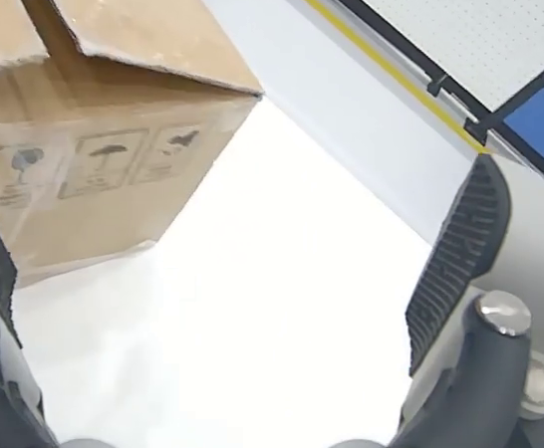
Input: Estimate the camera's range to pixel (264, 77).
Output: 1.69m
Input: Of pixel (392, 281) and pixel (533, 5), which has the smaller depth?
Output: Pixel (392, 281)
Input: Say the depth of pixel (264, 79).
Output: 1.68m
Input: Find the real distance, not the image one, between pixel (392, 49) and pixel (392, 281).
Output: 2.14m
